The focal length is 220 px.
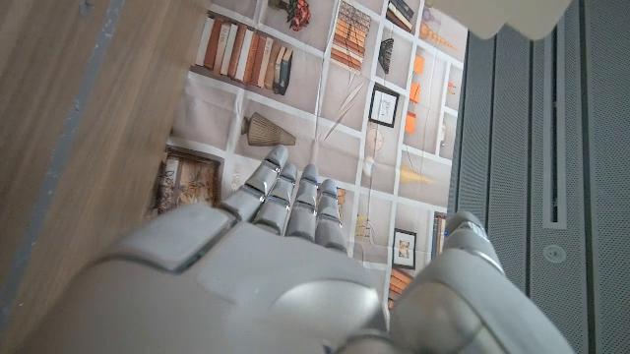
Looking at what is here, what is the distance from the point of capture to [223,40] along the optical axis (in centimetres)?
52.2

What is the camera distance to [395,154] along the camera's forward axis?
69.3 centimetres

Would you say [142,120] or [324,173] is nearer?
[142,120]

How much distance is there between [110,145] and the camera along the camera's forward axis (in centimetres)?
28.2

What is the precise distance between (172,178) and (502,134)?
1533mm

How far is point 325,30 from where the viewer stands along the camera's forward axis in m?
0.62

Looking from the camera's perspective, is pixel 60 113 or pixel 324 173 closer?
pixel 60 113

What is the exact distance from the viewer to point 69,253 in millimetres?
255

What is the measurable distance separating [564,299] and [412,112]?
4.077 feet

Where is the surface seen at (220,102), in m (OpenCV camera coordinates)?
(-0.229, -0.178, 0.513)

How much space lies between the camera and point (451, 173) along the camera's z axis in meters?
0.78

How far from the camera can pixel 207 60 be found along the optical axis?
0.51 meters

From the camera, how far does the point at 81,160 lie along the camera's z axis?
239mm

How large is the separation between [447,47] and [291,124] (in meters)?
0.66

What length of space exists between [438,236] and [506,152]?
82.8cm

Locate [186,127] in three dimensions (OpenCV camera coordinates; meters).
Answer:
(-0.290, -0.116, 0.480)

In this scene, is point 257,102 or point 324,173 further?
point 324,173
